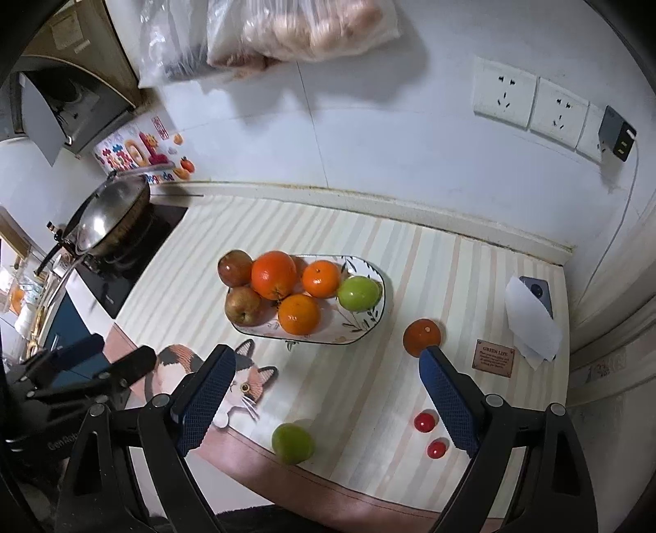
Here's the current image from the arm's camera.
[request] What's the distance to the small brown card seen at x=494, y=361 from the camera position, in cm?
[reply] about 31.5 cm
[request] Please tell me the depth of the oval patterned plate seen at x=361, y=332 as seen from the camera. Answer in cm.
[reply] about 36.0 cm
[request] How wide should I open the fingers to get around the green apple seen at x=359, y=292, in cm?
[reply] about 6.5 cm
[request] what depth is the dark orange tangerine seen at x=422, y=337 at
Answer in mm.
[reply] about 313 mm
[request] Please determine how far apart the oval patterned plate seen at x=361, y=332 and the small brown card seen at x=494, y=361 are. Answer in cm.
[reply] about 22.0 cm
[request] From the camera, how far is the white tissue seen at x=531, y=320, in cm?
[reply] about 30.3 cm
